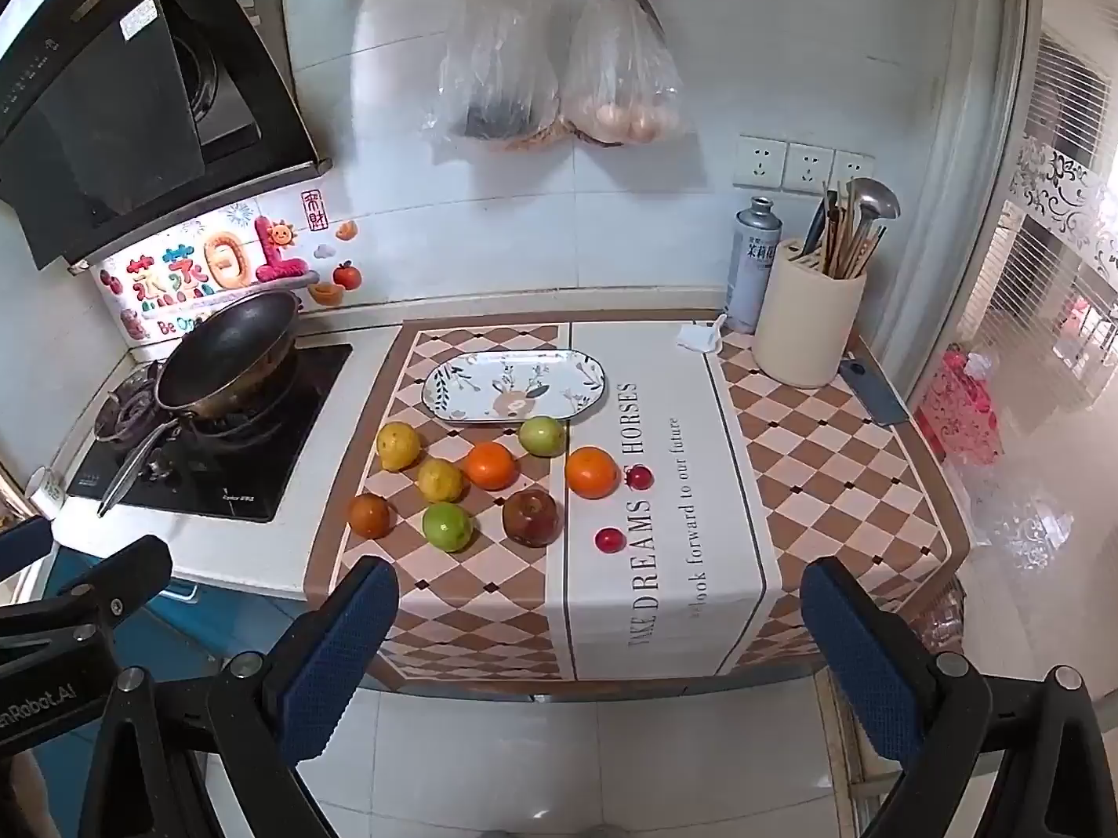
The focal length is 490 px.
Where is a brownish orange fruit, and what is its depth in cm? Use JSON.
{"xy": [369, 514], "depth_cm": 52.7}
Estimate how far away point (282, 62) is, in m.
0.46
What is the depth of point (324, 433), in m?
0.68
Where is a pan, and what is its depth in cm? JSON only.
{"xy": [230, 360], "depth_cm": 70.3}
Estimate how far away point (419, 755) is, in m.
0.95
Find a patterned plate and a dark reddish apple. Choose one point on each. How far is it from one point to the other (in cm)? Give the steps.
Patterned plate: pixel (517, 385), depth ≈ 73.3 cm
Dark reddish apple: pixel (530, 518), depth ≈ 52.0 cm
Gap across the image ≈ 16.9 cm
Depth gap = 73.3 - 52.0 = 21.3 cm
Straight-line distance = sqrt(gap across the image^2 + depth gap^2) = sqrt(16.9^2 + 21.3^2) = 27.2 cm
